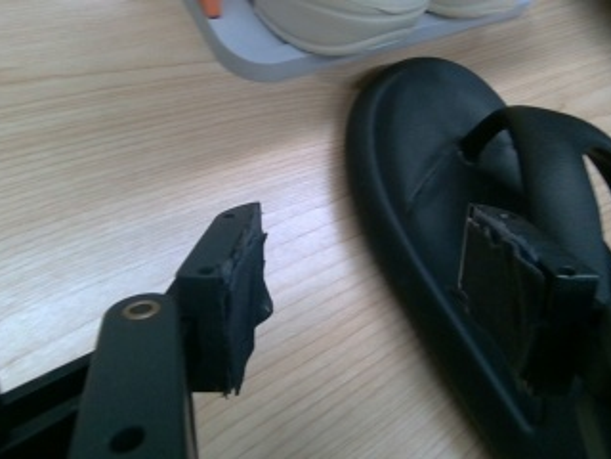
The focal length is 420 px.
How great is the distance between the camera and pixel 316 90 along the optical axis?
0.21 m

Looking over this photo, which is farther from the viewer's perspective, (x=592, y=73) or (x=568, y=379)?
(x=592, y=73)

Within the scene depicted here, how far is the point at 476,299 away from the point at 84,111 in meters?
0.16

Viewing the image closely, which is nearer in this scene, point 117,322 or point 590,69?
point 117,322

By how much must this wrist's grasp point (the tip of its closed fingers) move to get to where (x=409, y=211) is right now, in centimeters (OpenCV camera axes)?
(3.0, -1.0, 6.5)

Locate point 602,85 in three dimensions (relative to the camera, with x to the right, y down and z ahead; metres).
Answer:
(0.213, -0.104, 0.286)

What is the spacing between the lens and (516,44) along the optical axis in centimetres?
27.2

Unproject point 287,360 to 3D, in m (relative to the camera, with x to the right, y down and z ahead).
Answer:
(-0.007, 0.049, 0.156)

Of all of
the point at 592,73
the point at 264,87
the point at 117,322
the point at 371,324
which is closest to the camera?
the point at 117,322

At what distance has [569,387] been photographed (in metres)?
0.08

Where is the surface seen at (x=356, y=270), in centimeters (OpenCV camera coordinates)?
(2.2, 1.8, 17.8)

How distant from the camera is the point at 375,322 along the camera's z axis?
6.76 inches

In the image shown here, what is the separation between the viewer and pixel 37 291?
0.14 m

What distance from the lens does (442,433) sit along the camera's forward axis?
0.534ft

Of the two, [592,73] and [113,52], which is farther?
[592,73]

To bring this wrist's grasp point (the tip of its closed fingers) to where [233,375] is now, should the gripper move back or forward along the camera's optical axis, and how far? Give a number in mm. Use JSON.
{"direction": "back", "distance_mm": 31}

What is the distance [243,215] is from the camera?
0.326 feet

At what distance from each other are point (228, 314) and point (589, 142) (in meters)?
0.16

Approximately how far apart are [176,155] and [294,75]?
0.242 ft

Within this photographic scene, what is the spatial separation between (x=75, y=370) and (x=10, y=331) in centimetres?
9.0

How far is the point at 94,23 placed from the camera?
7.30 inches

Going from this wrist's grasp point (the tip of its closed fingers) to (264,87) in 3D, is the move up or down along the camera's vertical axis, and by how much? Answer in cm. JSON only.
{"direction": "up", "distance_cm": 7.0}

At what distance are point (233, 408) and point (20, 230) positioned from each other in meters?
0.10

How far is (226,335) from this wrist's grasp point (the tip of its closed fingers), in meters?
0.05

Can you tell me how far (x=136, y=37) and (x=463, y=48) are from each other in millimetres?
188

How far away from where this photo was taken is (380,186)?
17.3cm

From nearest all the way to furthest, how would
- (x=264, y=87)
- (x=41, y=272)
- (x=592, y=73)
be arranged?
(x=41, y=272), (x=264, y=87), (x=592, y=73)
